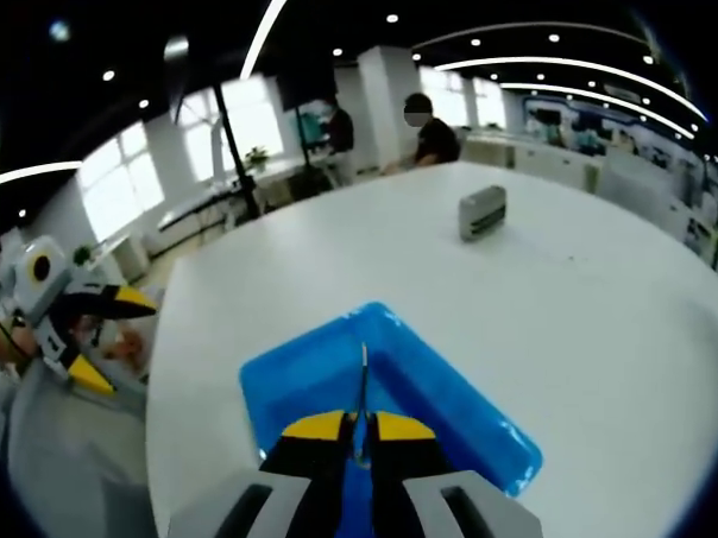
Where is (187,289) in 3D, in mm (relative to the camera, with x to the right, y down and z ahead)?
(-338, 33, 413)

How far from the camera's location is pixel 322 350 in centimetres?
18.9

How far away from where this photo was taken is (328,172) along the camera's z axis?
2199 mm

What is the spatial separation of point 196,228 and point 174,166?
1186mm

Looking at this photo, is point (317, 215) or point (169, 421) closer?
point (169, 421)

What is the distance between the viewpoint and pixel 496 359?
0.619 feet

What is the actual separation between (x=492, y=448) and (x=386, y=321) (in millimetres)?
119

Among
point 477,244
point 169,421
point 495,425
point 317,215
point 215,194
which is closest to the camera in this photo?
point 495,425

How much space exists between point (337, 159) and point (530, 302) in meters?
2.245

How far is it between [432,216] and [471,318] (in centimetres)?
28.8

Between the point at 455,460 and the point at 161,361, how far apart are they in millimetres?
357

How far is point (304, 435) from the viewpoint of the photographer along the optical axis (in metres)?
0.075

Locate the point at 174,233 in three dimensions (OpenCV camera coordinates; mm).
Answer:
(-3174, -690, 3475)

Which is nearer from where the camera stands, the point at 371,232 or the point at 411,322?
the point at 411,322

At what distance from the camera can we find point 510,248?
1.101 feet

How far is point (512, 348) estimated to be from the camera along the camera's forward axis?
0.193m

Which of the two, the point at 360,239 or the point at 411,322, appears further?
the point at 360,239

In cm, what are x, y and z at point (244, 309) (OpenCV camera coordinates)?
(-15.8, 5.4, 31.8)

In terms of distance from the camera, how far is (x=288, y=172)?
6.350 ft

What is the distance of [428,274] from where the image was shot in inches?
12.37

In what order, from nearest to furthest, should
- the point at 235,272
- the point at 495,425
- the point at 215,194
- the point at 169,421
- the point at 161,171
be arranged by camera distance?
the point at 495,425
the point at 169,421
the point at 235,272
the point at 215,194
the point at 161,171

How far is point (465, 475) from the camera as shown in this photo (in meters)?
0.046

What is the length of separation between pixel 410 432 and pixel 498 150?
3408mm
